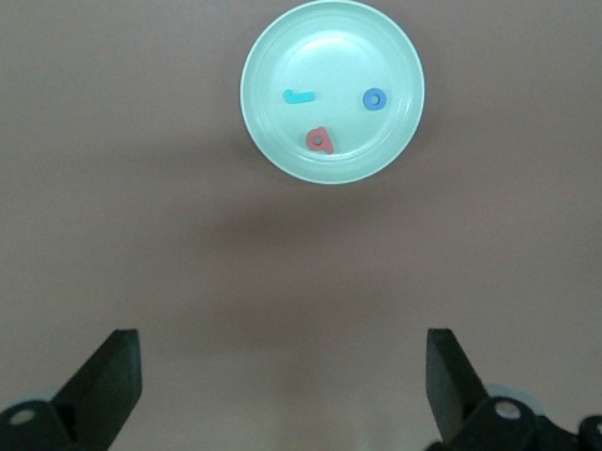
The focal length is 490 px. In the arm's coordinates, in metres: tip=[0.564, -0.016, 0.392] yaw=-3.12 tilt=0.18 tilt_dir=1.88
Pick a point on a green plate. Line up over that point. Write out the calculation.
Green plate: at (332, 88)
Spot straight below the gripper: (287, 122)
Gap right in the picture ≈ 0.051 m
Gap up in the picture ≈ 0.037 m
Picture right, in the arm's axes = (cos(yaw), sin(yaw)) = (cos(-3.12), sin(-3.12)) = (-1.000, -0.022)
Picture up, in the arm's axes = (-sin(yaw), cos(yaw)) = (0.022, -1.000)
Move = gap right × picture right + gap up × picture up = 0.051 × (-1.000, -0.022) + 0.037 × (0.022, -1.000) = (-0.050, -0.038) m
Goal = tip + move = (0.564, -0.016) + (-0.050, -0.038) = (0.514, -0.054) m
Length of the move = √((-0.050)² + (-0.038)²) = 0.063 m
Lined up before the move (within 0.02 m)? 0.063 ≥ 0.02, so no
